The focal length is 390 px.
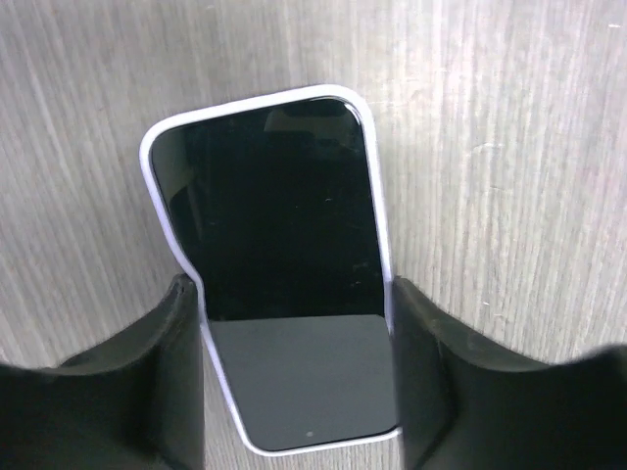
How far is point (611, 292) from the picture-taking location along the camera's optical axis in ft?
0.53

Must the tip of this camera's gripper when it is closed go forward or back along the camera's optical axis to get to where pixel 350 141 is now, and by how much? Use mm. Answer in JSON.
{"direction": "back", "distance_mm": 22}

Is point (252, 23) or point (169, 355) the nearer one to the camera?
point (169, 355)

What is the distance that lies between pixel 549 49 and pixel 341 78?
0.07 meters

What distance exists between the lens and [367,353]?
95mm

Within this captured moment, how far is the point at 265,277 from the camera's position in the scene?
14.4cm

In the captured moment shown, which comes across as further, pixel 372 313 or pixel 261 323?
pixel 261 323

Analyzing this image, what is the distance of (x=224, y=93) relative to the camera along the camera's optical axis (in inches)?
4.97

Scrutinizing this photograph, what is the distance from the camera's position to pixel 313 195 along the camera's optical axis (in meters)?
0.13

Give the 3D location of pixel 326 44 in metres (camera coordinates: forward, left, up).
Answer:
(0.122, -0.004, 0.061)

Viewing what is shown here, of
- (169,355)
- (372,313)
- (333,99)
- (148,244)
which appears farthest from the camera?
(148,244)

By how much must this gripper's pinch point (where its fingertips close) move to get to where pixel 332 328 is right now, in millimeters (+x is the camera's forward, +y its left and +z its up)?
(5, -11, -18)

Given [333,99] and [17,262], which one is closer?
[333,99]

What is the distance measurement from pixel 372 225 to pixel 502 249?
56mm

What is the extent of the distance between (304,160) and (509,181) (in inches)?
3.04

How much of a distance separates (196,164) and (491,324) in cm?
13.7

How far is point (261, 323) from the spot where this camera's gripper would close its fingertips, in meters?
0.02

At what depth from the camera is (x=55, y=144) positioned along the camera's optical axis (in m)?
0.13

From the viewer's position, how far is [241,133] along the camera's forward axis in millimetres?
125

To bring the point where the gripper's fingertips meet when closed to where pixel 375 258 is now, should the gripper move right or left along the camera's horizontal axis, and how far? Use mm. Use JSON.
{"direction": "right", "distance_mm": 26}

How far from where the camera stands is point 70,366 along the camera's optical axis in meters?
0.03

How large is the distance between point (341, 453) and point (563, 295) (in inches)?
5.07

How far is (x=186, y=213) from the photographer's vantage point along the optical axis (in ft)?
0.44

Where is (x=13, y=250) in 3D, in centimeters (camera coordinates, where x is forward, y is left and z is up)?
(14.4, 11.4, -0.5)

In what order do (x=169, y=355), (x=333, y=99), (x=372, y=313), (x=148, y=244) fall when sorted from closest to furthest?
(x=169, y=355) < (x=372, y=313) < (x=333, y=99) < (x=148, y=244)

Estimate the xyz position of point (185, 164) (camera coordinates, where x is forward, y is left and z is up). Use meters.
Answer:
(0.129, 0.043, 0.024)

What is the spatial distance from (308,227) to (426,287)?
5.8 cm
